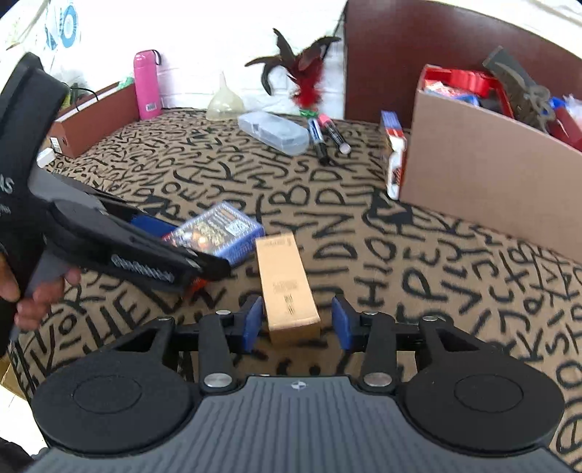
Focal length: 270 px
How far into the scene is the pink bottle at (146,86), counting from the camera? (Unit: centimeters) No need to be exact.
55 centimetres
camera distance: the tan carton at (289,284) less than the low brown tray at (98,113)? Return a boolean.
true
How far are the point at (237,40) and the pink bottle at (146,86) from each other? (Unit: centimeters) No need to be exact.
28 centimetres
Depth of the point at (474,312) from the viewer? (Unit: centimeters) No need to be exact.
17 centimetres
How far is it from the tan carton at (289,284) over to the low brown tray at (98,113)? (Unit: centimeters) No need to be exact.
68 centimetres
camera distance: the point at (281,11) less than the point at (237,40)? Return a boolean.
true
Which object has the greater depth, the point at (326,44) or the point at (230,170)?
the point at (326,44)
